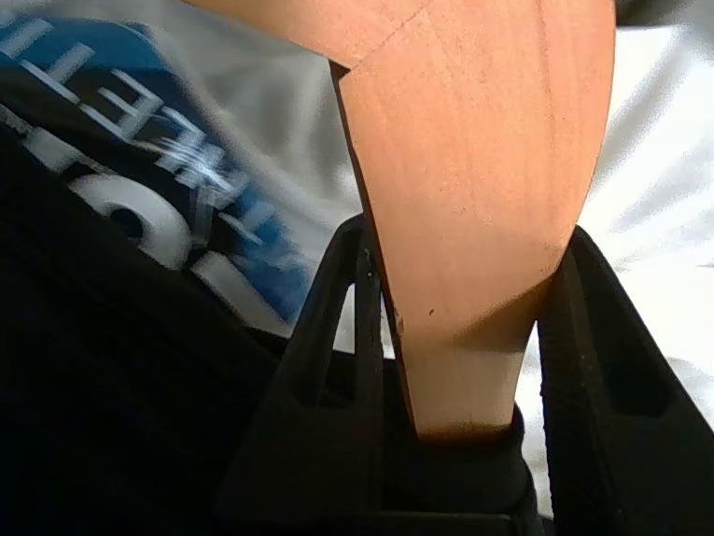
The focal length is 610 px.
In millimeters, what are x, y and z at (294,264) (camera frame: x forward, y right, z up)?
(222, -22, 1)

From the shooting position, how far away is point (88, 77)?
19.2cm

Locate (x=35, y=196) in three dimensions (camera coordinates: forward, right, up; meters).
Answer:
(0.180, -0.091, 0.020)

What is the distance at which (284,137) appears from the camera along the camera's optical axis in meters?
0.209

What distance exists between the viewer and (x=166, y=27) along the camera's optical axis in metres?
0.199

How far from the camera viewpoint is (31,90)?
0.607 feet

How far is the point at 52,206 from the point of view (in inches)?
7.16

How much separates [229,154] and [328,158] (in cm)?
3.3

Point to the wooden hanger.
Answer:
[480, 154]

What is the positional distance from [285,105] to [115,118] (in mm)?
53

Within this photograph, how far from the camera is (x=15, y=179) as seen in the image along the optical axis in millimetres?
178

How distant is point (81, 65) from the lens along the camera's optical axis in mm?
191

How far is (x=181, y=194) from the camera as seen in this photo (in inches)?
8.12

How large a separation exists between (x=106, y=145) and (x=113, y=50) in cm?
3.0

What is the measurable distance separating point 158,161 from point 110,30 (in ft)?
0.139
